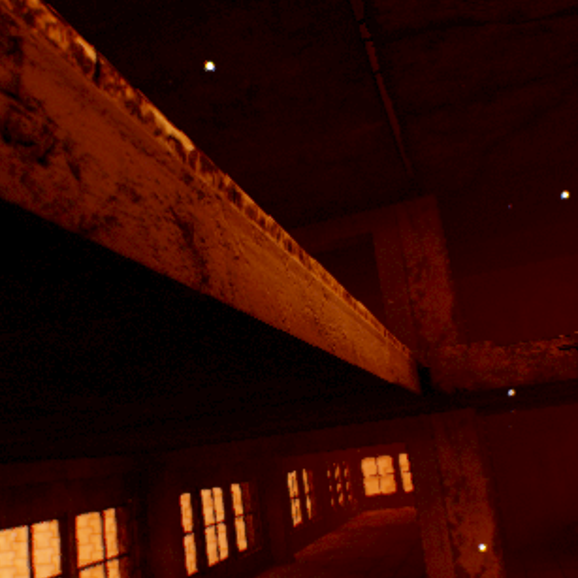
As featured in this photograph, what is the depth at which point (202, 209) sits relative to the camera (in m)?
1.29

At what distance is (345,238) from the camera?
29.4 feet

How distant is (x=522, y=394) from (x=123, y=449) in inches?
177

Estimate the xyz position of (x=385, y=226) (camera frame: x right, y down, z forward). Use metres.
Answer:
(1.37, -0.84, 8.78)

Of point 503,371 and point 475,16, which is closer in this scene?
point 503,371

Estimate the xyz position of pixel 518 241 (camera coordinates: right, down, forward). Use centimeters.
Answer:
(422, -80, 1129)

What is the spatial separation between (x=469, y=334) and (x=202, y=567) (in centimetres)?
720

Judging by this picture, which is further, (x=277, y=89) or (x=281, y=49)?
(x=277, y=89)

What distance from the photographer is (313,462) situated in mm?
17928

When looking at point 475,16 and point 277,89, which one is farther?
point 277,89

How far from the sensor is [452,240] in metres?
10.7

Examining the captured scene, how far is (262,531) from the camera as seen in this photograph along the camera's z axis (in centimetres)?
1317

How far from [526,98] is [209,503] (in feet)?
143

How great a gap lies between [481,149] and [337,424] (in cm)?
384

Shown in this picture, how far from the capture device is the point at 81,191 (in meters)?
0.88

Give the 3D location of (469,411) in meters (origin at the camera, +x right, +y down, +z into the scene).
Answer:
(2.37, 1.64, 7.83)

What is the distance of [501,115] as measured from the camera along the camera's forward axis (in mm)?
6811

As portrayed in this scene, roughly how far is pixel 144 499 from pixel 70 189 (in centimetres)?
906

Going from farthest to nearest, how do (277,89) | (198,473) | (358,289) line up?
(358,289) > (198,473) > (277,89)

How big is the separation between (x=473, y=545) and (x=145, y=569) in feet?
15.8

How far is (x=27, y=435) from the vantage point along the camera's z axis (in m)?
3.75

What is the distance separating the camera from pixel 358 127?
6639 millimetres

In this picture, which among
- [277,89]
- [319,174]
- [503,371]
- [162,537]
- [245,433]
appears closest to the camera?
[503,371]
